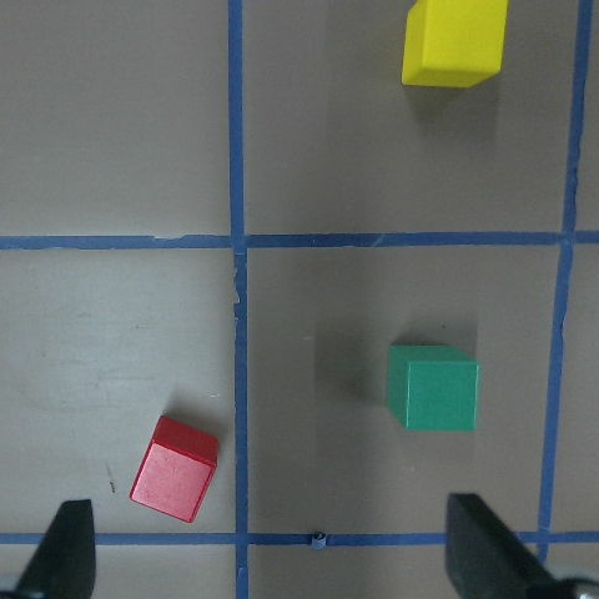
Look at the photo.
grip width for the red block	5 centimetres
